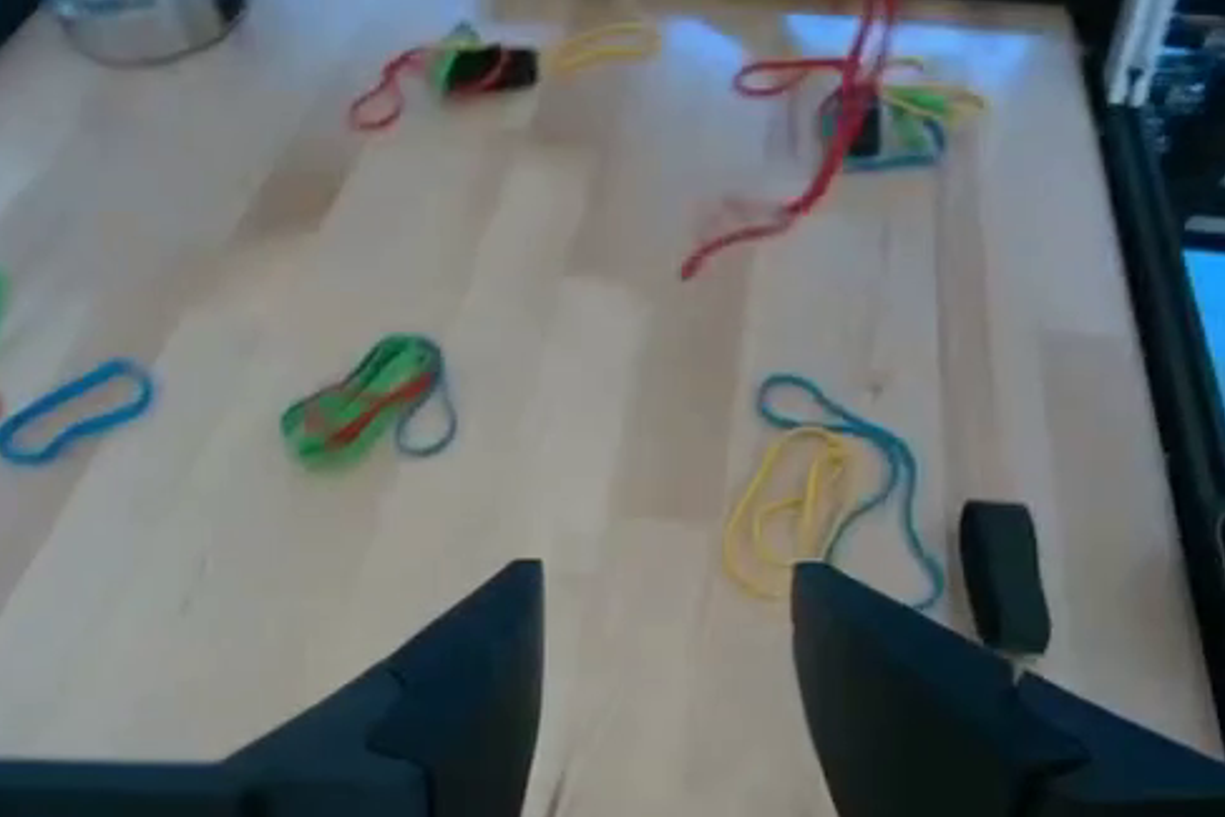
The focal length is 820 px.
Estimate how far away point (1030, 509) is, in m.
0.34
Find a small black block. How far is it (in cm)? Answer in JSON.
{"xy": [994, 526], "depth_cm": 32.1}
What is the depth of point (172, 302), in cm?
42.3
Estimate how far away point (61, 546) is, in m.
0.35
